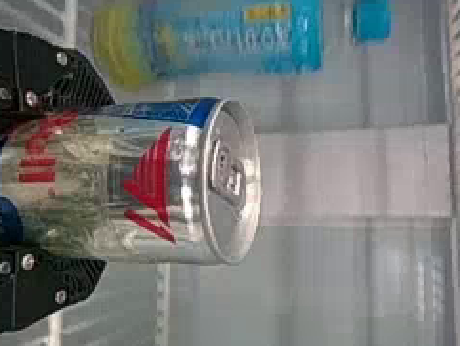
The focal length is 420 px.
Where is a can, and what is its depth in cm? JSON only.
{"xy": [121, 184], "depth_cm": 12.1}
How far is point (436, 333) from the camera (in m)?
0.37
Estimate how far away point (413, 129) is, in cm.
37.9
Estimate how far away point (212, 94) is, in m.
0.44
